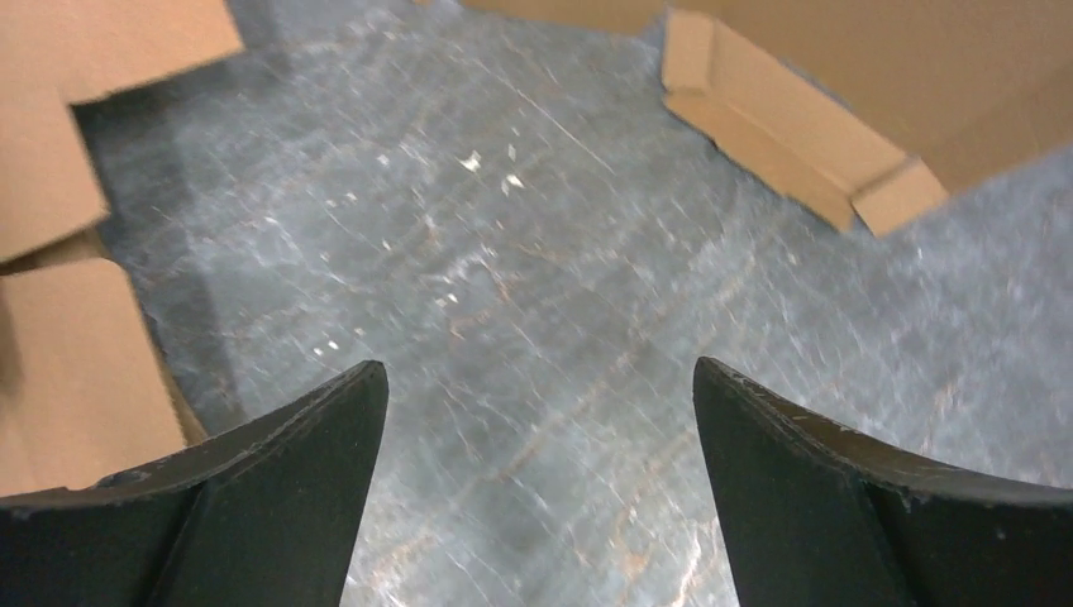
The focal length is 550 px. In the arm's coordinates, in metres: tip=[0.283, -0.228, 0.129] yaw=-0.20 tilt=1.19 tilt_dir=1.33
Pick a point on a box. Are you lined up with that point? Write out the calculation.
Box: at (95, 411)
Where the gripper would land if lowered straight down: (512, 417)
Offset right in the image ≈ -0.159 m
Offset up in the image ≈ -0.004 m
Image right, in the arm's axes = (cos(yaw), sin(yaw)) = (cos(-0.20), sin(-0.20)) = (0.980, -0.199)
Image up, in the arm's axes = (-sin(yaw), cos(yaw)) = (0.199, 0.980)
Move = offset right · image right + offset up · image up = -0.159 · (0.980, -0.199) + (-0.004) · (0.199, 0.980) = (-0.157, 0.028) m
Goal = tip + move = (0.283, -0.228) + (-0.157, 0.028) = (0.126, -0.200) m
Length of the move = √((-0.157)² + 0.028²) = 0.159 m
Lined up (within 0.02 m)? 0.159 ≥ 0.02, so no
